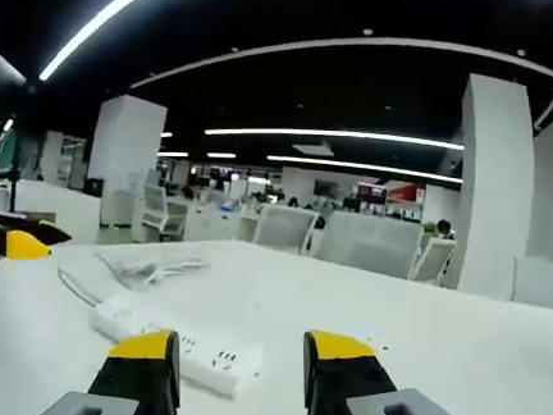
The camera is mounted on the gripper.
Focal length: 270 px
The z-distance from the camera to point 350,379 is 0.07 meters.
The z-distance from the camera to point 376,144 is 4.47 meters.
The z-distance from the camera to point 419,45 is 1.99 meters.
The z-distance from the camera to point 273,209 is 1.87 meters.
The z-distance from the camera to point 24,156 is 3.34 meters.
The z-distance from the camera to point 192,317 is 0.36 meters.
